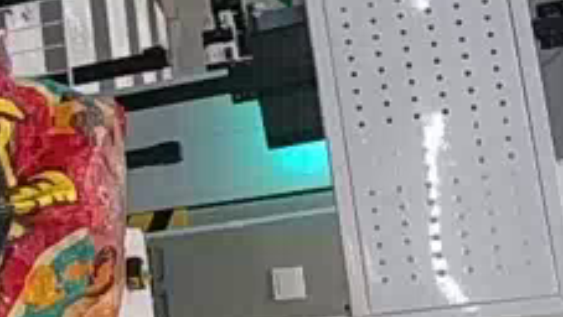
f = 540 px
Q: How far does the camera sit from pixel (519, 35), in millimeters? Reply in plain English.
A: Pixel (519, 35) has a depth from the camera of 532 mm.
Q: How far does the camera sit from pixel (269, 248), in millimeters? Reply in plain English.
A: Pixel (269, 248) has a depth from the camera of 2136 mm.
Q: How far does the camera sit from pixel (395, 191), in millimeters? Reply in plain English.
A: Pixel (395, 191) has a depth from the camera of 513 mm.
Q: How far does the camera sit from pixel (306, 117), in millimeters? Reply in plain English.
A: Pixel (306, 117) has a depth from the camera of 1536 mm.
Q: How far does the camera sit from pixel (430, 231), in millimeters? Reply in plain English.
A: Pixel (430, 231) has a depth from the camera of 508 mm.
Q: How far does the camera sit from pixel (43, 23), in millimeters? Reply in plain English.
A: Pixel (43, 23) has a depth from the camera of 2880 mm.
